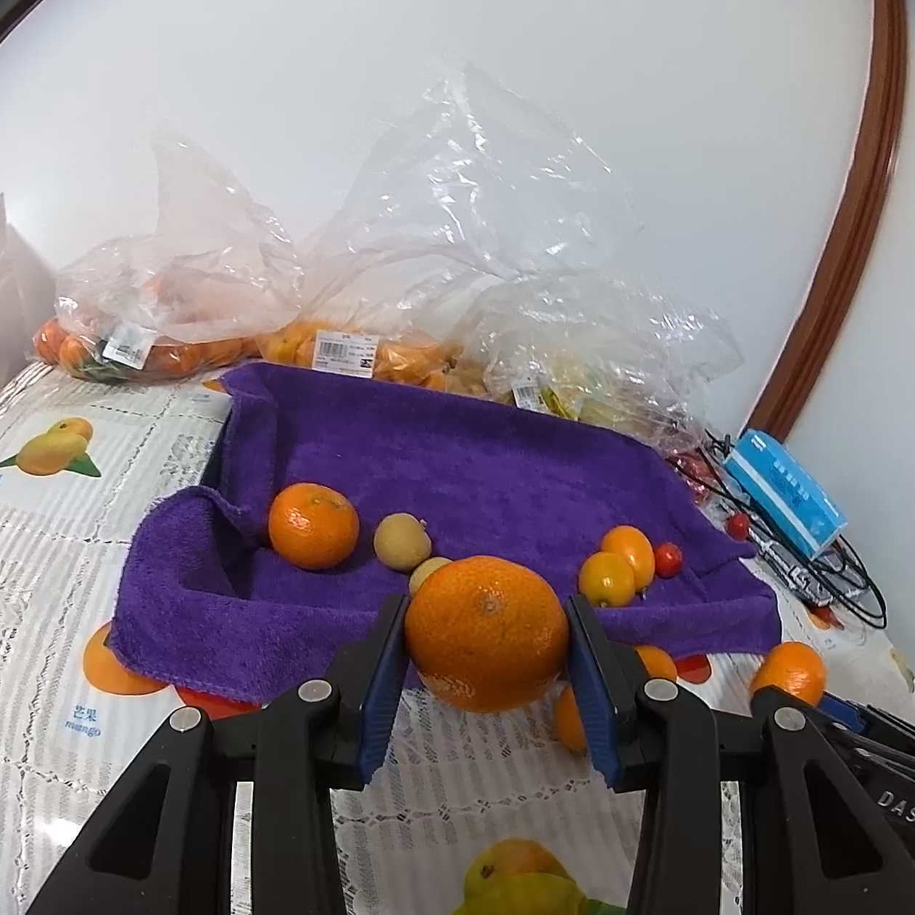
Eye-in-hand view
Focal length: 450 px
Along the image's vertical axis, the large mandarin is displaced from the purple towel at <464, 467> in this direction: down.
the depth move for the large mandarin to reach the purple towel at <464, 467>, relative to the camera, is farther
